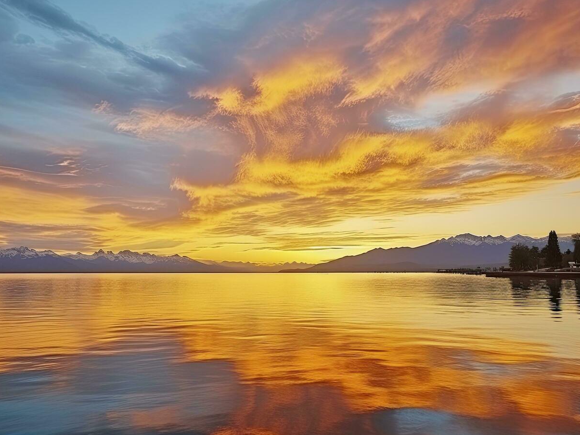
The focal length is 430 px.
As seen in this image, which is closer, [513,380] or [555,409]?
[555,409]

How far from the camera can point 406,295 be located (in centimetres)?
7902

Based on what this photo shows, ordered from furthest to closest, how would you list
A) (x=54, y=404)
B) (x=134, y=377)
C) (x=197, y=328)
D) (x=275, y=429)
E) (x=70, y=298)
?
1. (x=70, y=298)
2. (x=197, y=328)
3. (x=134, y=377)
4. (x=54, y=404)
5. (x=275, y=429)

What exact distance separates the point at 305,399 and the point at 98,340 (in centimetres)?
1873

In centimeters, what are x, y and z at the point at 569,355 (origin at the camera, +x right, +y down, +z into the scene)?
(1445, 716, 2200)

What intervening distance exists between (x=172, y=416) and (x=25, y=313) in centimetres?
4086

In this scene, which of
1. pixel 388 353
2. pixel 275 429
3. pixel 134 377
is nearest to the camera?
pixel 275 429

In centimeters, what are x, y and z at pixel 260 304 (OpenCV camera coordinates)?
(-418, 1229, 6073)

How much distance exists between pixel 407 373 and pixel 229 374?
24.9 feet

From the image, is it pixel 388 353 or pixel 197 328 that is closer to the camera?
pixel 388 353

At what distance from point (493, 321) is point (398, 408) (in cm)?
2816

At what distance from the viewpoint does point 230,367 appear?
19.8 m

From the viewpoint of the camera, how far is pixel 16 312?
4724 cm

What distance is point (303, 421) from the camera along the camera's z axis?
488 inches

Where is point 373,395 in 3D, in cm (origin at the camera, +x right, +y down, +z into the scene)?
(292, 623, 1495)

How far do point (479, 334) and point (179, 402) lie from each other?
22.8 meters

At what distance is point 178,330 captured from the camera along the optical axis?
32824 millimetres

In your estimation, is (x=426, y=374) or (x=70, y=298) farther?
(x=70, y=298)

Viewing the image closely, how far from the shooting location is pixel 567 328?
31.9 m

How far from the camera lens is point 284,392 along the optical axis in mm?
15394

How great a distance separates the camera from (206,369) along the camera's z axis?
64.0 feet

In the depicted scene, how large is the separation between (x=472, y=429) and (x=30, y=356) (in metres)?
21.7

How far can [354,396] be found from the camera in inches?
586
